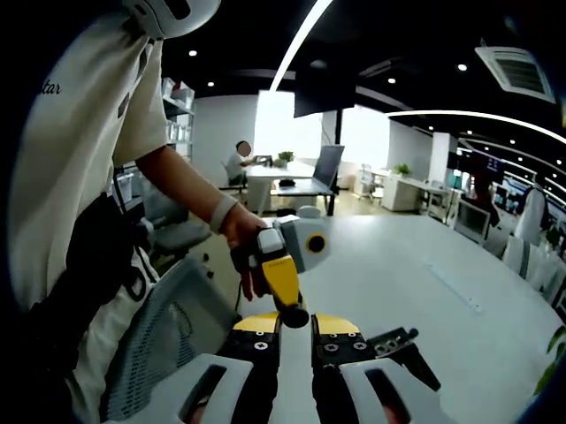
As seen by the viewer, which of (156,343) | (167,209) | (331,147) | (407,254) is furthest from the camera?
(167,209)

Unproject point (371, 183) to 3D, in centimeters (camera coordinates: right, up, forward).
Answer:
(201.3, 106.9, 438.1)

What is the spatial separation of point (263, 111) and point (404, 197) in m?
3.800

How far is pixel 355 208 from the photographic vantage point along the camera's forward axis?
370.4 cm

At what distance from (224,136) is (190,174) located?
13.794 feet

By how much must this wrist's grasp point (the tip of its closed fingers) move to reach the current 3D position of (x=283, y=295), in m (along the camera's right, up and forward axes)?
(-0.011, 0.009, 0.010)

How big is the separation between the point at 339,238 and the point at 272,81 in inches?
173.36

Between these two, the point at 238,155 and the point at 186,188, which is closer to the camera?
the point at 186,188

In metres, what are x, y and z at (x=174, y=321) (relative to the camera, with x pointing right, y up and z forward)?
(-0.169, -0.138, 0.207)

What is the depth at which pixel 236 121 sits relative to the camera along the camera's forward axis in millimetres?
3708

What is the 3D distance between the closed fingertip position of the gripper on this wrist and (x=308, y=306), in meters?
0.268

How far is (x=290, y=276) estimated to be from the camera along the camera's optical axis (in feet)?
0.488

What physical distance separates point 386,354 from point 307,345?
0.451ft

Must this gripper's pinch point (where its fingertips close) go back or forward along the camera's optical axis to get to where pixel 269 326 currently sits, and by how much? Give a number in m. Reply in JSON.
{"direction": "back", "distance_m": 0.040}

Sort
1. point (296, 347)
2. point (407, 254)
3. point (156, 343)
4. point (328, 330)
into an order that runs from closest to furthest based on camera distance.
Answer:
point (328, 330)
point (156, 343)
point (296, 347)
point (407, 254)

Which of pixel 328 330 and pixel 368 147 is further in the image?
pixel 368 147

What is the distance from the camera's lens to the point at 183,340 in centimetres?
20.7

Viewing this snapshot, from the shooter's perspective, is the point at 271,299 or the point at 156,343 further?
the point at 271,299

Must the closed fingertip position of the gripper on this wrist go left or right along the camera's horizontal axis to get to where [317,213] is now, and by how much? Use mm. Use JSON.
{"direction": "right", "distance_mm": 32}

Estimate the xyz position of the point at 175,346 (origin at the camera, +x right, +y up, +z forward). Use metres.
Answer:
(-0.161, -0.167, 0.182)

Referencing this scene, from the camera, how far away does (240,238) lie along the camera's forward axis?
0.290 m

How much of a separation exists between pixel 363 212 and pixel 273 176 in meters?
2.107

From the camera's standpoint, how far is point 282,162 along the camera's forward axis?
10.610 feet

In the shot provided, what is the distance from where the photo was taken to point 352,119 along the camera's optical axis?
14.289 ft

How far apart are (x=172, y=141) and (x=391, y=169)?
18.161ft

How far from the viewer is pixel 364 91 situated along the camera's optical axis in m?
3.303

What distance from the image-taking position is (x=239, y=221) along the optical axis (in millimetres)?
303
